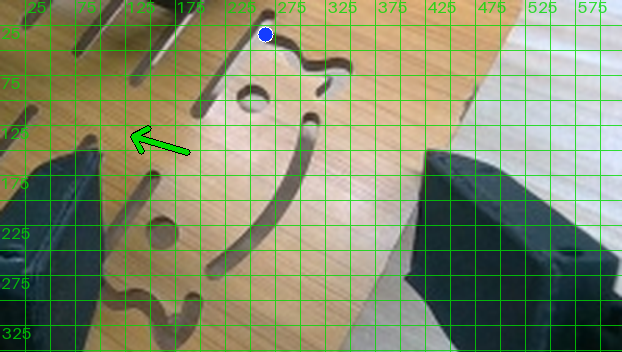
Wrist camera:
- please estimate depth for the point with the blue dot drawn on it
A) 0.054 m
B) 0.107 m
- B) 0.107 m
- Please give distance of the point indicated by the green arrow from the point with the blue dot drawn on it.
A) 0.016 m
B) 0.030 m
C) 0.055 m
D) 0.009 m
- B) 0.030 m
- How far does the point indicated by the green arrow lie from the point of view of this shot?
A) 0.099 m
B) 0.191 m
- A) 0.099 m
